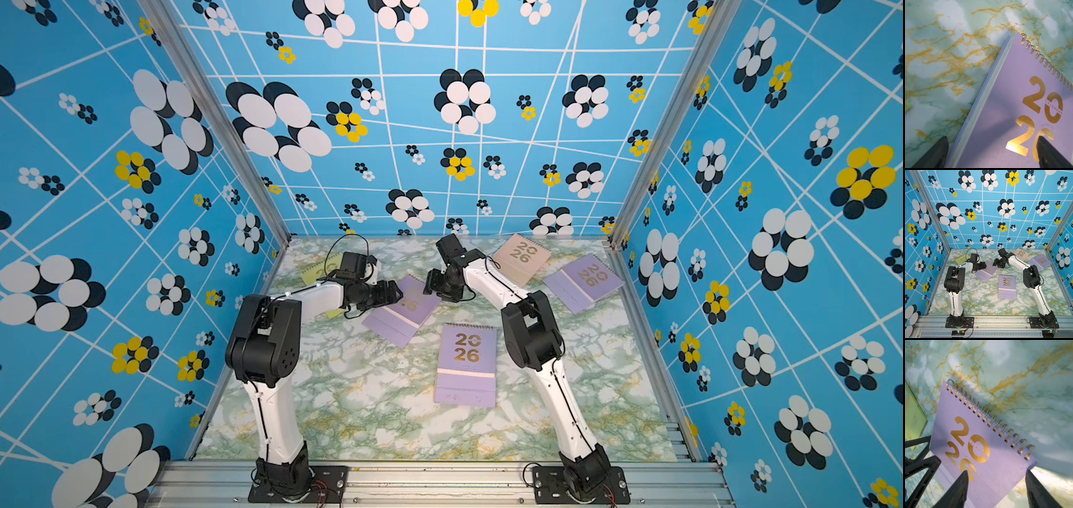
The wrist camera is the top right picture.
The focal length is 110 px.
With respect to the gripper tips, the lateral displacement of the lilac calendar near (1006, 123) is 1.6 cm right.
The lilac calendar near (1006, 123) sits 11.0 cm from the camera.
